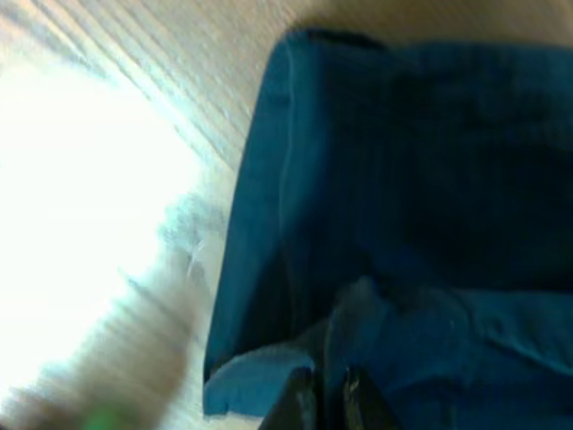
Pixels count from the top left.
Checking pixel 387,197 against pixel 308,409, the one with less depth is pixel 308,409.
The Euclidean distance from pixel 201,138 to pixel 308,409 measures 7.1 in.
Relative to the camera, pixel 201,138 sits at a depth of 9.3 in.
Pixel 511,62 is at a depth of 9.2 in.
The camera sees pixel 133,65 at a depth of 8.8 in.
Pixel 491,232 has a depth from the camera of 9.8 in.
